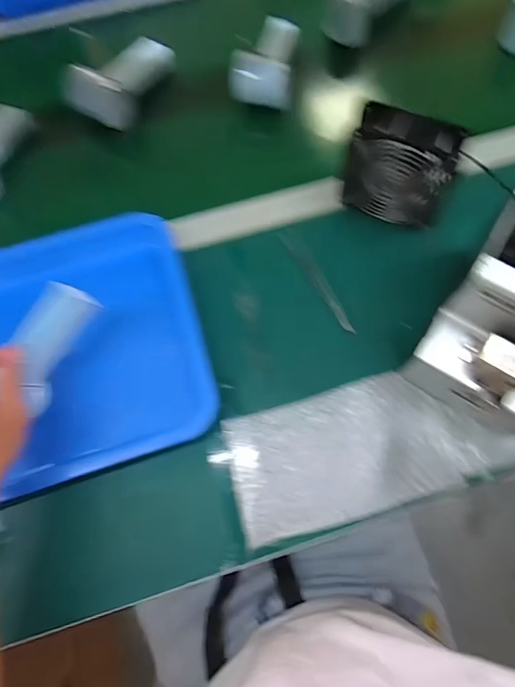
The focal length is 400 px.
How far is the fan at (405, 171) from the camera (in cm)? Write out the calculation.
Opposite edges: (417, 113), (386, 223)
Physical size ≈ 12.3 cm
Size in pixels = √((417 − 386)² + (223 − 113)²) = 114 px
Depth = focal length × physical size ÷ size in pixels = 400 × 12.3 ÷ 114 = 43.2 cm
